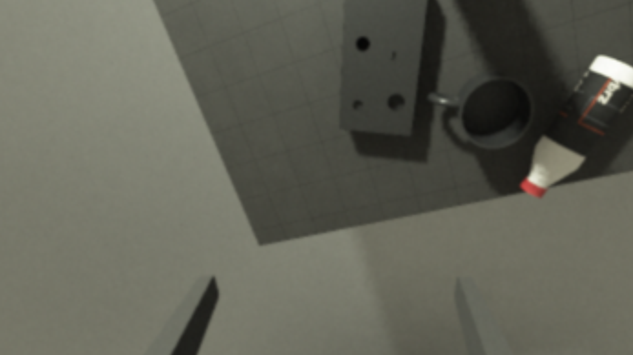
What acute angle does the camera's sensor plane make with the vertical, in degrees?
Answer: 65
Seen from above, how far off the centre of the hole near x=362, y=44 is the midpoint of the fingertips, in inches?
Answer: 4
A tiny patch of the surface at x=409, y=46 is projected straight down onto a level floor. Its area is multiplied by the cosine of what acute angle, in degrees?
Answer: 0
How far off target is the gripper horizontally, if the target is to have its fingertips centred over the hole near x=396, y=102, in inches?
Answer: 1
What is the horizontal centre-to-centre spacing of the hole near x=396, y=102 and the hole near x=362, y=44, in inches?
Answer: 3
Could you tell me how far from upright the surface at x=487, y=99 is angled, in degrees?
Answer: 90
